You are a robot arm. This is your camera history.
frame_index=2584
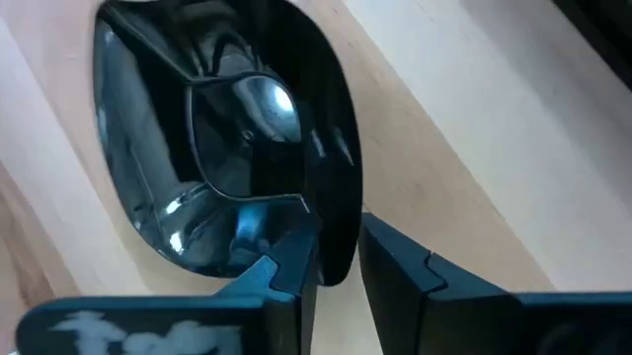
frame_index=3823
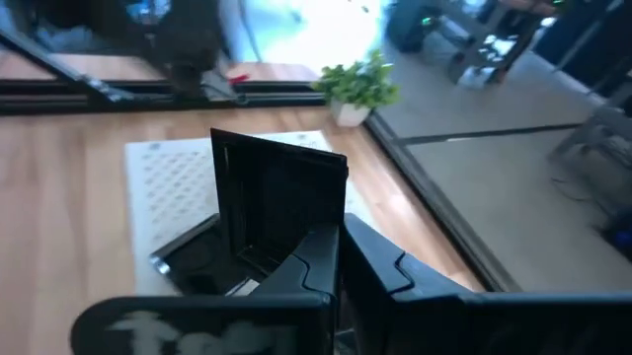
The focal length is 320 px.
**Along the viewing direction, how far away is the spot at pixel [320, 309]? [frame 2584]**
Approx. 5 inches.

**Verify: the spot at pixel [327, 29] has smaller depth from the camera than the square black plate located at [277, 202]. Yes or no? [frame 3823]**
No.

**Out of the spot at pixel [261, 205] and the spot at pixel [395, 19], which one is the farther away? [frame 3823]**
The spot at pixel [395, 19].

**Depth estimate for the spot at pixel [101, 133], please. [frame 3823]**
Approx. 21 inches.

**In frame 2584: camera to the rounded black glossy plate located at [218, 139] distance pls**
Approx. 5 inches.

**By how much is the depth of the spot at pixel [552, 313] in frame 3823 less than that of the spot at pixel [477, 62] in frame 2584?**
3 inches.

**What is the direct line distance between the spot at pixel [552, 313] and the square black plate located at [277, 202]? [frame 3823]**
Approx. 4 inches.

